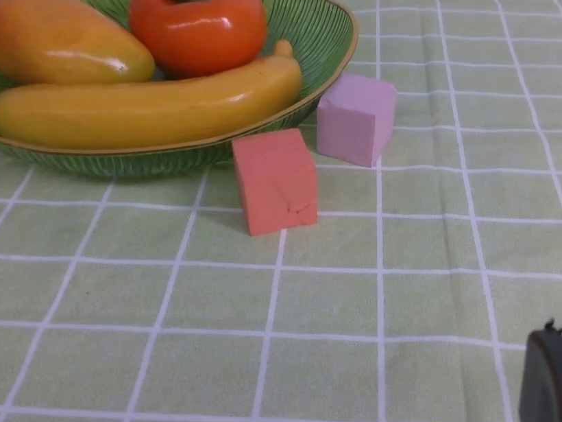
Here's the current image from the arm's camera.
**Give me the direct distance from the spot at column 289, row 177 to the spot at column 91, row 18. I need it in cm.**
Roughly 16.4 cm.

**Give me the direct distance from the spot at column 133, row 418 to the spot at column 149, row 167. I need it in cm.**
Roughly 13.2 cm.

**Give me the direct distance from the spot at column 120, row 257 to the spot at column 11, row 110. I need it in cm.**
Roughly 10.3 cm.

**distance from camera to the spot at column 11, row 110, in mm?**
Roughly 336 mm.

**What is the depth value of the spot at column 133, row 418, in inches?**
Roughly 9.4 in.

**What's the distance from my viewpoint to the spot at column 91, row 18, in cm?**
Roughly 36.5 cm.

